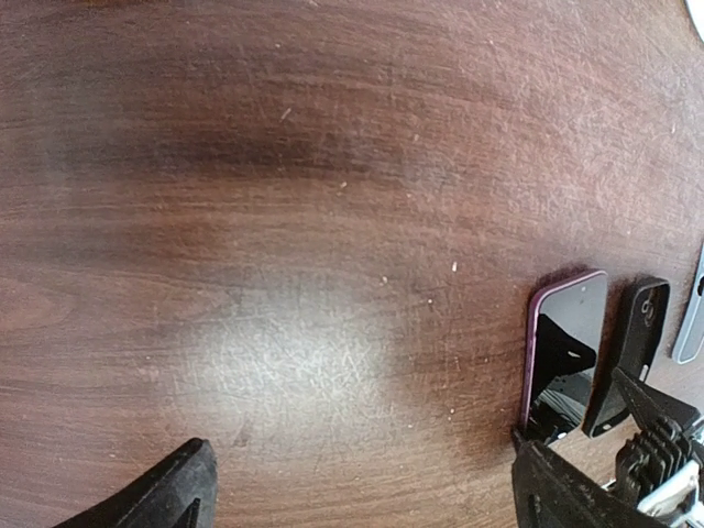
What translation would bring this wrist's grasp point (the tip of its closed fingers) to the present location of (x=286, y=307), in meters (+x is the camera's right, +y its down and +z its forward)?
(-0.035, -0.039, 0.072)

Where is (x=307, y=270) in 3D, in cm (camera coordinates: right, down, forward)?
(-2.4, -0.2, 16.4)

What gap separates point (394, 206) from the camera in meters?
0.167

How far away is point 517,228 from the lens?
19.2 centimetres

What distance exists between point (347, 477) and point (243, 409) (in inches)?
3.30

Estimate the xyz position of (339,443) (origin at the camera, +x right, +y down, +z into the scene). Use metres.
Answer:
(-0.013, 0.096, 0.197)

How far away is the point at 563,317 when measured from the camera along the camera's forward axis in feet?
0.728

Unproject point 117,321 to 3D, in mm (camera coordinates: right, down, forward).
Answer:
(-111, 21, 142)

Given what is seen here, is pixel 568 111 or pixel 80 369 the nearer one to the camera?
pixel 80 369

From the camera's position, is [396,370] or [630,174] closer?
[396,370]

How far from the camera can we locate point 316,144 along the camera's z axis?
0.489ft

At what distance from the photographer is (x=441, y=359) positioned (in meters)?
0.201

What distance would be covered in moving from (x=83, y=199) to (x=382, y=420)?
190 mm

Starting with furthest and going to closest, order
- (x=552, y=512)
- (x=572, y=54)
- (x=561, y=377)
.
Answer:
(x=561, y=377) > (x=572, y=54) > (x=552, y=512)

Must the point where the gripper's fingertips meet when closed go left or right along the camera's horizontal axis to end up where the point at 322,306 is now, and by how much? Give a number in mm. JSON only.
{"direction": "left", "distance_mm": 19}

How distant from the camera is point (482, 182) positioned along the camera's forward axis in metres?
0.178

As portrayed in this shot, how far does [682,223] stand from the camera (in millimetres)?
256

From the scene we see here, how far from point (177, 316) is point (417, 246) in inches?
4.58

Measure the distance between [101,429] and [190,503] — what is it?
121 millimetres

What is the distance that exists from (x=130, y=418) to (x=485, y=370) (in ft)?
0.671

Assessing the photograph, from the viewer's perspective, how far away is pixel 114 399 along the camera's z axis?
150 mm

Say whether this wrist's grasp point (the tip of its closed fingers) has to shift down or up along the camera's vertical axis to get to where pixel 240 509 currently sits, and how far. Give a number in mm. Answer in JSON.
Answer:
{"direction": "down", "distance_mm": 93}

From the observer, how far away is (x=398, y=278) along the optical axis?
0.586 ft

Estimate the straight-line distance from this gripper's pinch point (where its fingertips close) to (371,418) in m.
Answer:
0.109

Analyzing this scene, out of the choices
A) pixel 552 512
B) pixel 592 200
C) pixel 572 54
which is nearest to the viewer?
pixel 552 512

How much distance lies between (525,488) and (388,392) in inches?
4.59
